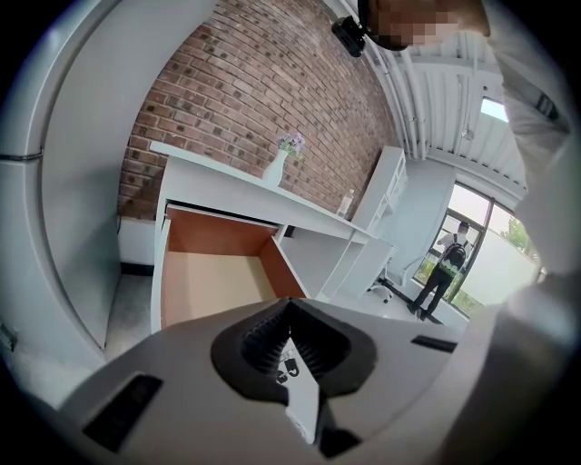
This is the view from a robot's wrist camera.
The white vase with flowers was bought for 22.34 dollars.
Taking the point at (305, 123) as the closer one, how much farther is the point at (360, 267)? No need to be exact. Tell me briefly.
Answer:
Just about 687 mm.
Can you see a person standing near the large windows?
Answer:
Yes, someone is standing near the windows.
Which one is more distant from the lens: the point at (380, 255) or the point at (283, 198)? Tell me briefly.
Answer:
I'd go with the point at (380, 255).
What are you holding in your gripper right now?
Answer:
I don't appear to be holding anything.
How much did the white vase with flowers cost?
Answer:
The white vase with flowers cost 22.34 dollars.
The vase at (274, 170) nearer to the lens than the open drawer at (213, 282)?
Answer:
Nope
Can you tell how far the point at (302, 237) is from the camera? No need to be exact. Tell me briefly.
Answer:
Depth: 1016 mm.
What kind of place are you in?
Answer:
An indoor room with a brick wall
